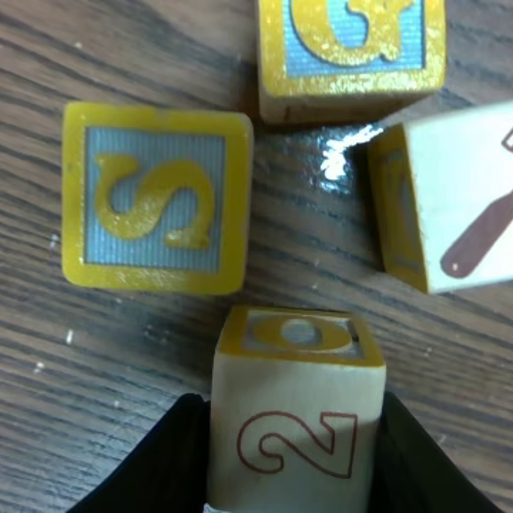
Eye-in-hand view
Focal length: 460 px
Find the offset of the yellow block seen at x=297, y=392 from the fingertip point, expressed in the gripper frame. Report lengths in mm.
5 millimeters right, 16 millimeters up and 9 millimeters back
Operator check: the yellow cube seen at x=157, y=163 left or right of TCP?
[1] left [2] right
1
Estimate depth: the yellow cube seen at x=157, y=163.
[1] 284 millimeters [2] 75 millimeters [3] 146 millimeters
2
